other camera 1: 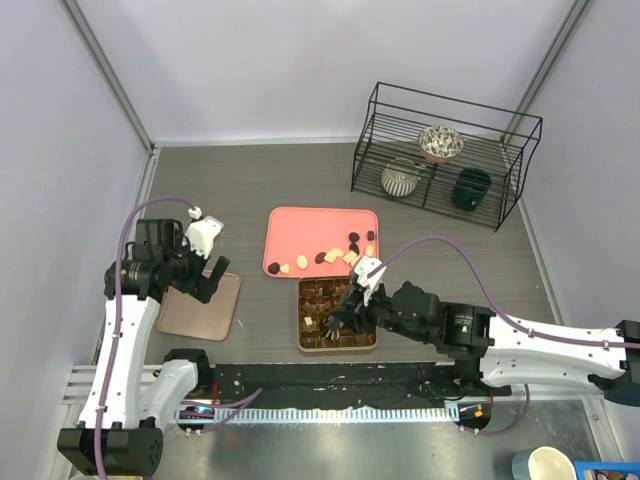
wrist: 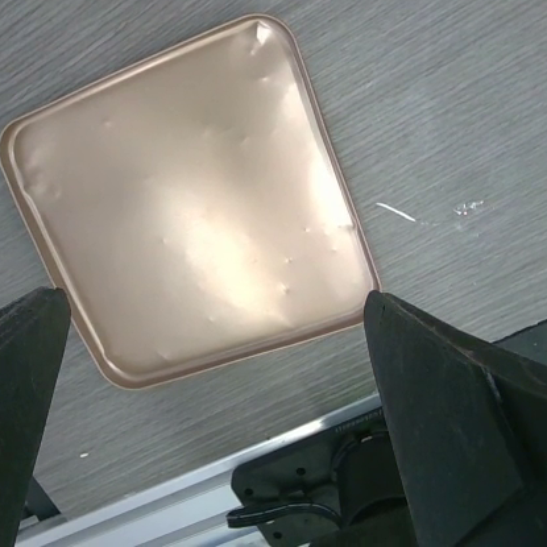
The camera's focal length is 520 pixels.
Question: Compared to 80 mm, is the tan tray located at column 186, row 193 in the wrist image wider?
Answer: Yes.

